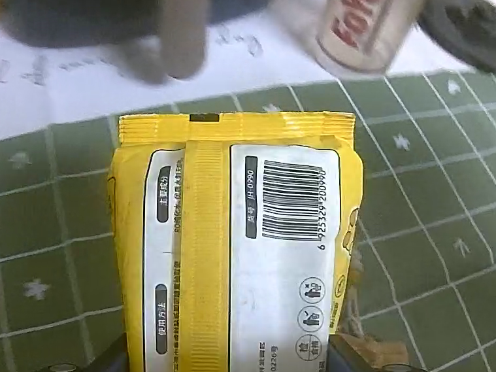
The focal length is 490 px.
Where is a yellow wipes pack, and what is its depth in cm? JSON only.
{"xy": [234, 212], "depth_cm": 13.6}
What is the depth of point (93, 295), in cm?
28.0
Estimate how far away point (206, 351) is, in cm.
12.8
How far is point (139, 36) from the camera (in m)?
0.38
